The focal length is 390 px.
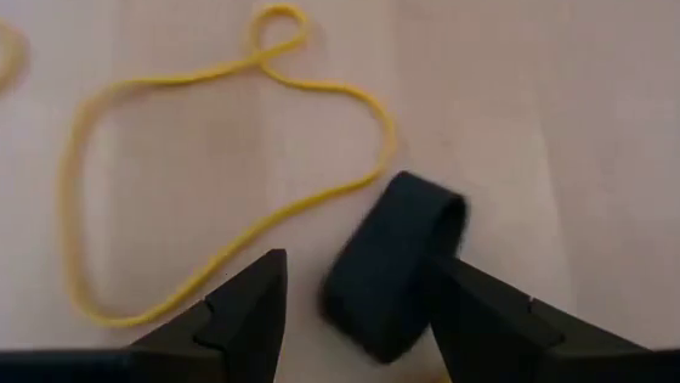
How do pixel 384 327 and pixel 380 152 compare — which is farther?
pixel 380 152

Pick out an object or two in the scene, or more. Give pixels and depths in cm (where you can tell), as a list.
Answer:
- thin yellow rubber band (227, 165)
- small black clip (395, 265): 11.0 cm

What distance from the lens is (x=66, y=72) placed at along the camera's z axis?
128mm

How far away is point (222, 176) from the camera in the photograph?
12.4 centimetres

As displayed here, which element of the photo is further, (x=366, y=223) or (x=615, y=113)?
(x=615, y=113)

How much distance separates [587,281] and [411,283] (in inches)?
2.43

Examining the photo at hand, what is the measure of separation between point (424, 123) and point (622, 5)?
9.1cm

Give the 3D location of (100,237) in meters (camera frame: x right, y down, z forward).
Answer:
(-0.073, 0.014, 0.117)

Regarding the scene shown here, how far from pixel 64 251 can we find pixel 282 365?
0.074 m

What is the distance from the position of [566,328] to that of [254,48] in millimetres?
120

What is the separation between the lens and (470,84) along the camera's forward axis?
13.9cm

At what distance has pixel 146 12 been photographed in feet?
0.442

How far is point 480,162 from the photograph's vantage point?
133 millimetres

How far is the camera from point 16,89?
0.410ft

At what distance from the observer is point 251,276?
0.084 m

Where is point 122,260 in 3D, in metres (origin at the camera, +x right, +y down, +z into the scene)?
(-0.066, 0.021, 0.116)

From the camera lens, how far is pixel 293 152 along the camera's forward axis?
0.420 feet
